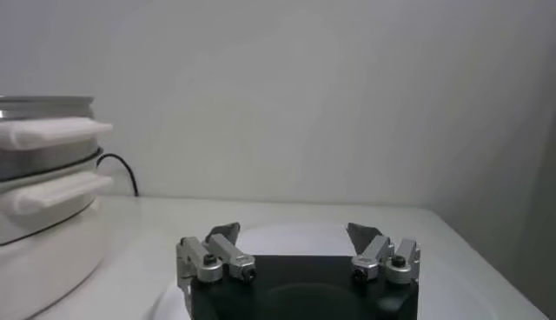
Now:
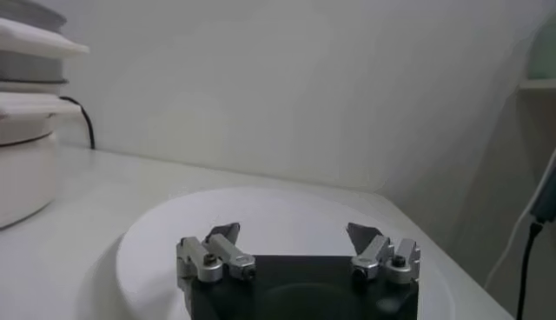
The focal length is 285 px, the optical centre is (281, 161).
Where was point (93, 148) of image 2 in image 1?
[137, 195]
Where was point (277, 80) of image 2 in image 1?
[299, 107]
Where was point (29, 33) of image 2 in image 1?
[60, 128]
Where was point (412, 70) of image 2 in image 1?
[442, 73]
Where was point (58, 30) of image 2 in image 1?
[87, 110]
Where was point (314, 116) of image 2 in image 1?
[342, 137]
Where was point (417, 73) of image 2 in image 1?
[449, 76]
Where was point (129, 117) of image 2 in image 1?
[165, 162]
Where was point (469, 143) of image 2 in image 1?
[523, 142]
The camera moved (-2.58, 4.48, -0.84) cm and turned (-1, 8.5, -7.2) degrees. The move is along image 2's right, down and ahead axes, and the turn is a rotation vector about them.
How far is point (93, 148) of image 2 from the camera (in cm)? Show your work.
Match in image 1: (137, 195)
Lens distortion: small
Without the rotation = (137, 195) rotated by (1, -8.5, 7.2) degrees = (76, 170)
Disparity in y = 170 − 148 = 22 px
Pixels from centre = 170 − 161 = 9 px
Depth = (focal length × move down − pixels from centre × move ahead) / disparity = (285 × 4.48 − 9 × (-0.84)) / 22 = (1276.8 − (-7.56)) / 22 = 1284.36 / 22 = 58.4 cm
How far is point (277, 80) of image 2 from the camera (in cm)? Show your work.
Match in image 1: (299, 107)
Lens distortion: small
Without the rotation = (299, 107) rotated by (1, -8.5, 7.2) degrees = (264, 102)
Disparity in y = 102 − 80 = 22 px
Pixels from centre = 102 − 161 = -59 px
Depth = (focal length × move down − pixels from centre × move ahead) / disparity = (285 × 4.48 − (-59) × (-0.84)) / 22 = (1276.8 − 49.56) / 22 = 1227.24 / 22 = 55.8 cm
